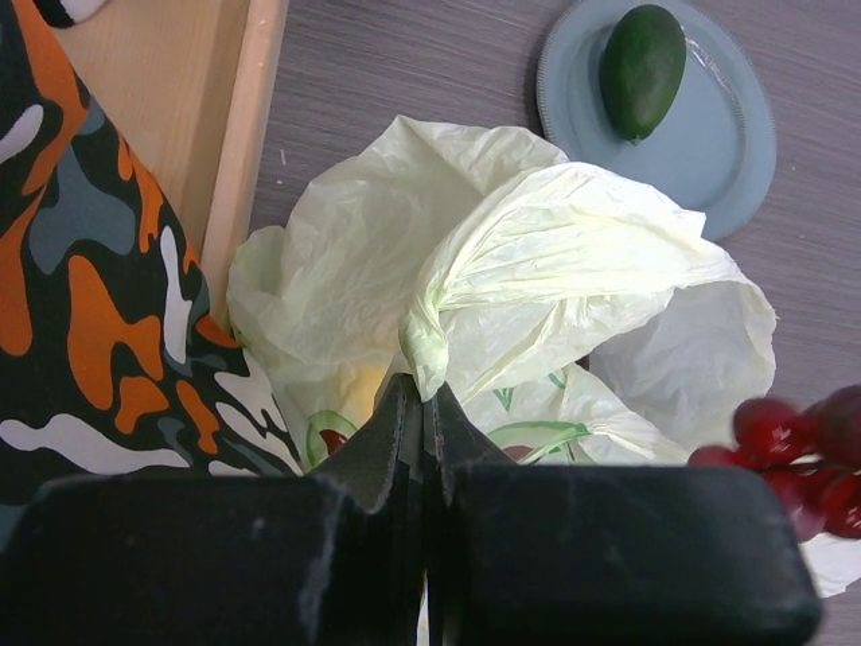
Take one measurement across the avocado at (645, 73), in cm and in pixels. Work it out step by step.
Real span: about 6.1 cm
Opposite edges: (602, 55), (678, 88)
Span in pixels = sqrt((678 - 602)^2 + (88 - 55)^2) = 83 px
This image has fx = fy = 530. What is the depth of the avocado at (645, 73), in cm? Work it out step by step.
Depth = focal length * real span / span in pixels = 530 * 6.1 / 83 = 39.0 cm
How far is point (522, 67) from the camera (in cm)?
40.6
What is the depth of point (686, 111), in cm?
43.4
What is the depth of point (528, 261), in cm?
15.5
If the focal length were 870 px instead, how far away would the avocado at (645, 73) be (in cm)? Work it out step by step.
Depth = focal length * real span / span in pixels = 870 * 6.1 / 83 = 63.9 cm
